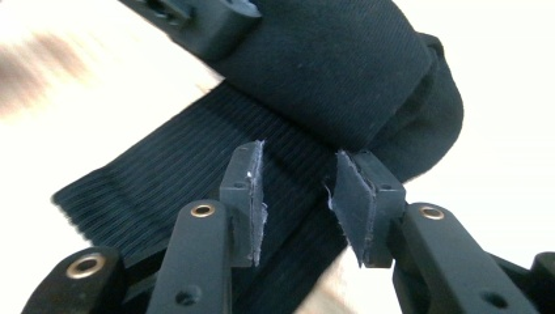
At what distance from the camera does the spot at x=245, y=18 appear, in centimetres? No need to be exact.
roughly 8 centimetres
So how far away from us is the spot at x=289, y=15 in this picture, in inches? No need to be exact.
roughly 4 inches
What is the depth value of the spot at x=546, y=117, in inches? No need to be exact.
roughly 5 inches
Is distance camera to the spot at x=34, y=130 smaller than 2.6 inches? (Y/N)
N
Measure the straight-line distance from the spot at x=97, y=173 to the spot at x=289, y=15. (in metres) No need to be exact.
roughly 0.09 metres
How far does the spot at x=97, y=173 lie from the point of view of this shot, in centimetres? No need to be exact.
roughly 11 centimetres
